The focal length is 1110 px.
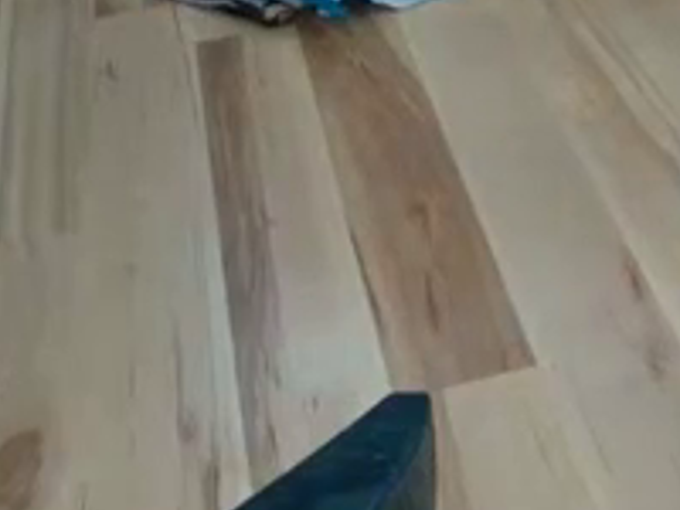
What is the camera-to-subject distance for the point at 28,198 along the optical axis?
43.1 centimetres

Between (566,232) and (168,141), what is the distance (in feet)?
0.55

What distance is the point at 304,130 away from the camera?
43.7 cm

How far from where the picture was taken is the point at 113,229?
0.41m

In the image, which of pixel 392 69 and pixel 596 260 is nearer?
pixel 596 260

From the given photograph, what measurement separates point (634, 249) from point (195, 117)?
19.0 cm

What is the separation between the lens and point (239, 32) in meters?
0.50

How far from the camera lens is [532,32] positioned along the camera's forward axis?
466 millimetres

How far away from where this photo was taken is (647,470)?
0.29 meters

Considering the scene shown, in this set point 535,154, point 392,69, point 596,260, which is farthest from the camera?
point 392,69

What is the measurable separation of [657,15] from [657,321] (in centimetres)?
18.6

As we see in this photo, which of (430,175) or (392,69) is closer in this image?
(430,175)

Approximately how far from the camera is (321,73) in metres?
0.47

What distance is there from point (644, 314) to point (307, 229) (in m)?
0.12

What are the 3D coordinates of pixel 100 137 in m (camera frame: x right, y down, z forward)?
(-0.092, -0.046, 0.455)

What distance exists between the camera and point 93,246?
404mm

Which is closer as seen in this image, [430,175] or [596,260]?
[596,260]

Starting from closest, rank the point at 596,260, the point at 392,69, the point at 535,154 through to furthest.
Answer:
the point at 596,260, the point at 535,154, the point at 392,69

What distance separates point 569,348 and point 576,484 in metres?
0.05

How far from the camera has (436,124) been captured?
1.403ft

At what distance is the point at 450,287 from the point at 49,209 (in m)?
0.16

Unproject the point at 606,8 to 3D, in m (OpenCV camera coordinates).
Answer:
(0.118, -0.109, 0.475)

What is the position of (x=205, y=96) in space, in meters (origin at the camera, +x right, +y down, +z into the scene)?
(-0.053, -0.065, 0.466)
